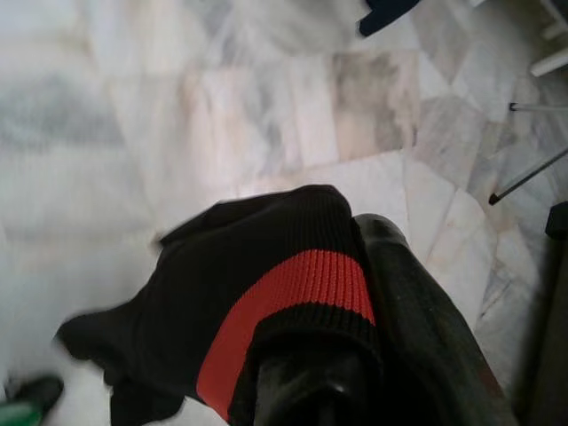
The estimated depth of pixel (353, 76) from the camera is 99.2 centimeters.
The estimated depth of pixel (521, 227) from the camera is 121.2 centimeters.
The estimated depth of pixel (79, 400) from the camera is 62.5 centimeters.
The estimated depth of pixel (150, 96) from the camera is 75.1 centimeters.
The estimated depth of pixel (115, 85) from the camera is 72.5 centimeters.
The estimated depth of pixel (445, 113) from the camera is 113.4 centimeters.
